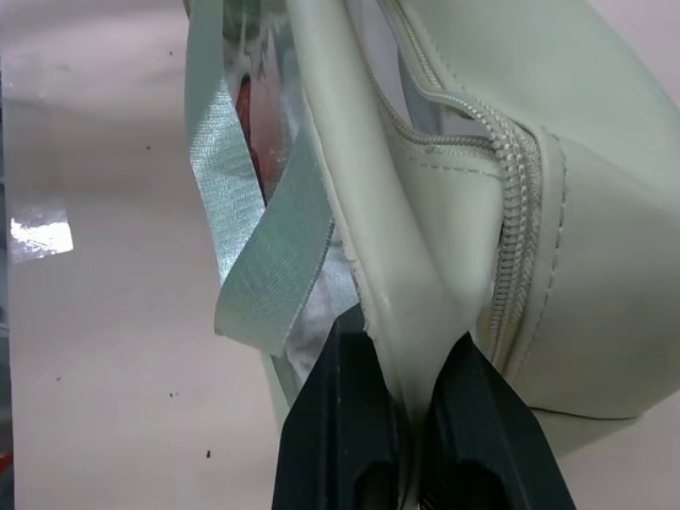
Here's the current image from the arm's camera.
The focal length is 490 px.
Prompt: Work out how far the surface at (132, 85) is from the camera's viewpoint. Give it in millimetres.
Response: 312

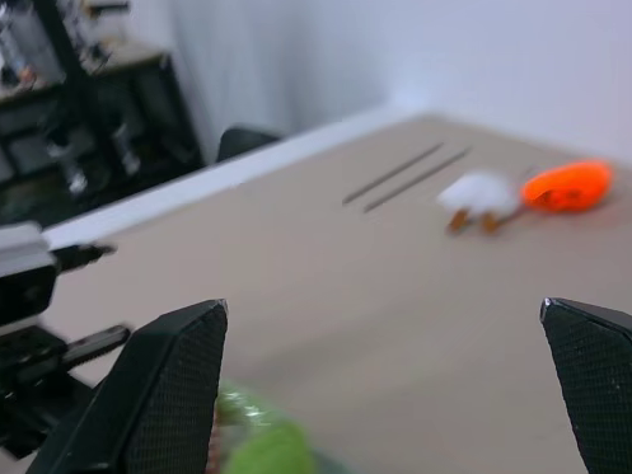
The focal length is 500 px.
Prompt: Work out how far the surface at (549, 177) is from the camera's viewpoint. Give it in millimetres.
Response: 542

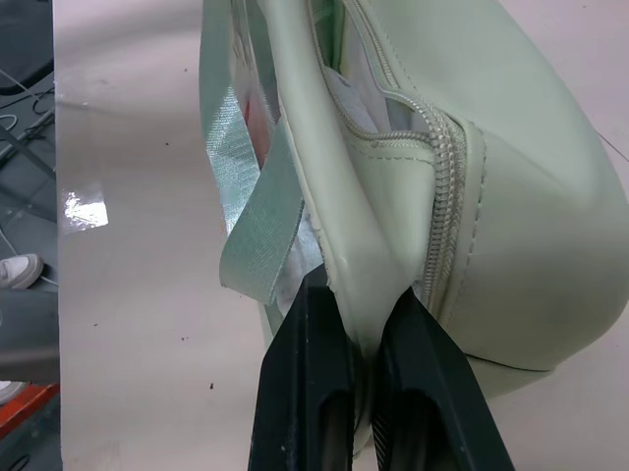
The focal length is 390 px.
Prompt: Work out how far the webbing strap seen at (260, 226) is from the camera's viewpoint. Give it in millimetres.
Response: 113

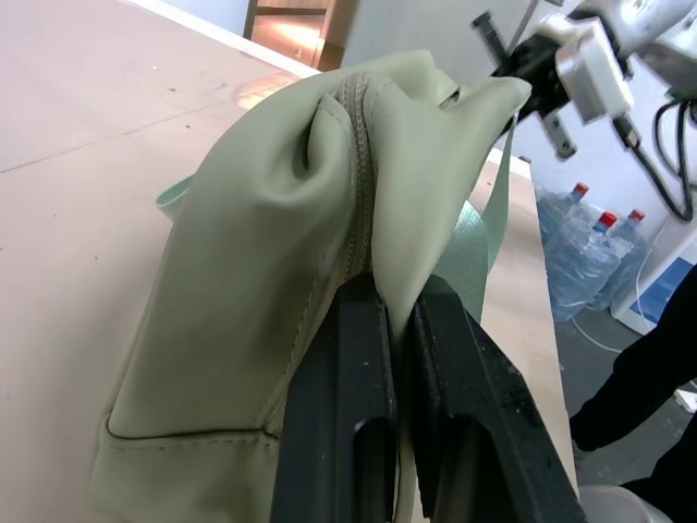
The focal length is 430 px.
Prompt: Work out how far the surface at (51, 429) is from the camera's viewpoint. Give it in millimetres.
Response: 150

